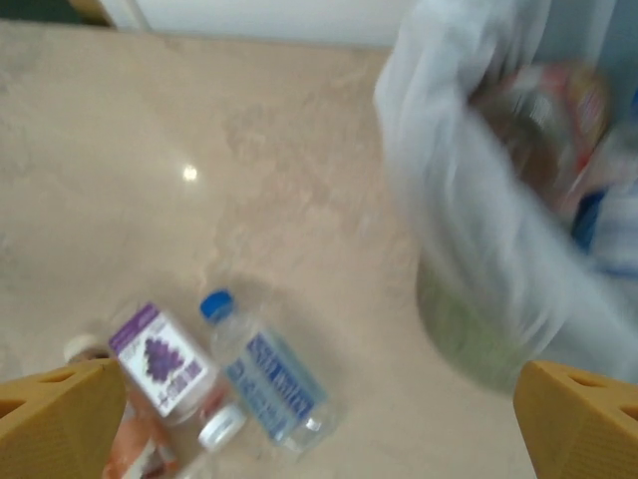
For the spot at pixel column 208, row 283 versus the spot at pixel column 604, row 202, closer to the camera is the spot at pixel column 604, row 202.
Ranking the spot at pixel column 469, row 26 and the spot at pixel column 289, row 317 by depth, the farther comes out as the spot at pixel column 289, row 317.
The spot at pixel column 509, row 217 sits 13.0 centimetres from the camera.
